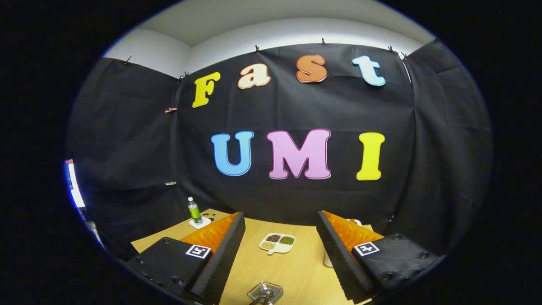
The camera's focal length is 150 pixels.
Prompt: If I drew a straight line from the divided dish @ (x=277, y=243) to the spot at (x=355, y=160), how long would it be? Measure in m. Return JSON.
Response: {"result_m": 0.635}

Prompt: I'd like the distance from the camera to the green bottle @ (x=195, y=211). Measure in m. Return JSON.
Response: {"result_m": 0.769}

Prompt: The green bottle @ (x=195, y=211) to the spot at (x=208, y=103), how far? Measure in m. Return JSON.
Response: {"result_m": 0.889}

